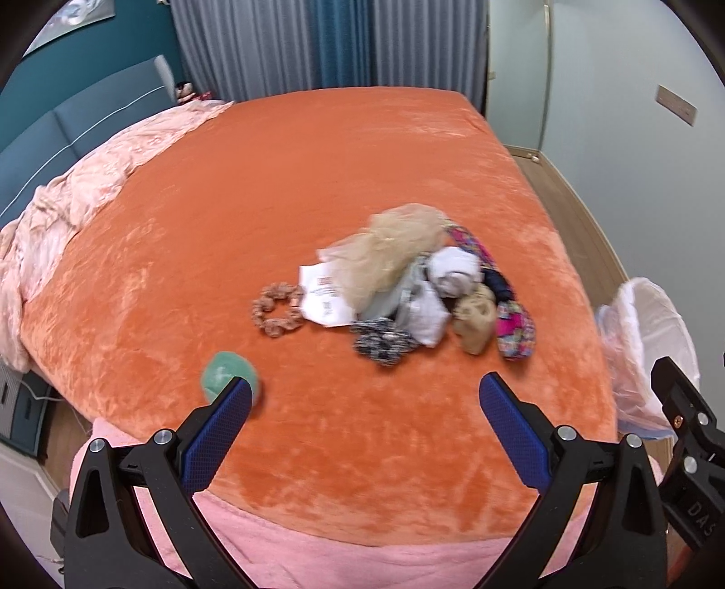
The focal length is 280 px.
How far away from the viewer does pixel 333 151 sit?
642 millimetres

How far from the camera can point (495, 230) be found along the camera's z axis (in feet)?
1.372

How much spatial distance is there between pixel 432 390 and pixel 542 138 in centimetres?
226.2

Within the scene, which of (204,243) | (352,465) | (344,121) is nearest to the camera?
(352,465)

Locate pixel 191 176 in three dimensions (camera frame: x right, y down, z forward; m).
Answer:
(-0.508, -0.349, 0.663)

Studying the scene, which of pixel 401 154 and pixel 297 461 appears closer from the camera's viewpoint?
pixel 297 461

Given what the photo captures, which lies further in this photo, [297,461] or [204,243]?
[204,243]

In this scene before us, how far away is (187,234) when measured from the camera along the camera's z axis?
1.561 feet

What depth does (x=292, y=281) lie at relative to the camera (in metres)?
0.374

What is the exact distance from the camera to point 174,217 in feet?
1.723

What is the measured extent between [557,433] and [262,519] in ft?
0.881

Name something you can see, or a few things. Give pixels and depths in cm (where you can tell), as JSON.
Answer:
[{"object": "orange bed", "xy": [317, 172], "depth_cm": 57.1}, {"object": "peach scrunchie", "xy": [277, 310], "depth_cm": 34.3}, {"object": "green ball", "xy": [224, 376]}]

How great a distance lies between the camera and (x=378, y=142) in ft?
2.177

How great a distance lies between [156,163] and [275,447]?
1.224 metres

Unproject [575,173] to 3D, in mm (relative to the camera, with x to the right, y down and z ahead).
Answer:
(1322, -750, 1237)

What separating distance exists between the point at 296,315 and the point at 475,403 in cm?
22.2

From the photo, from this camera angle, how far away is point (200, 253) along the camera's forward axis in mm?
431

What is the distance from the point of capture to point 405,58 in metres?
1.384
